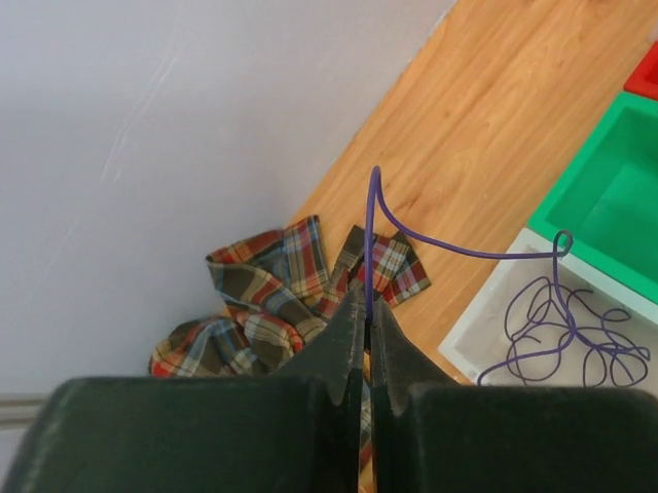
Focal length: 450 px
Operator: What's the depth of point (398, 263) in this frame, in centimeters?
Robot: 46.8
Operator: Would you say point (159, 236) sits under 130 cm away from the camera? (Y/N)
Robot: Y
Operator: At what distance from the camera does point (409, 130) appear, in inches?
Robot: 20.5
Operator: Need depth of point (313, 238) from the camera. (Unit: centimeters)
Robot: 56.1
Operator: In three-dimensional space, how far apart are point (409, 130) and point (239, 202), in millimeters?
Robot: 223
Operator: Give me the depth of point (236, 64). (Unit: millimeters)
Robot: 445
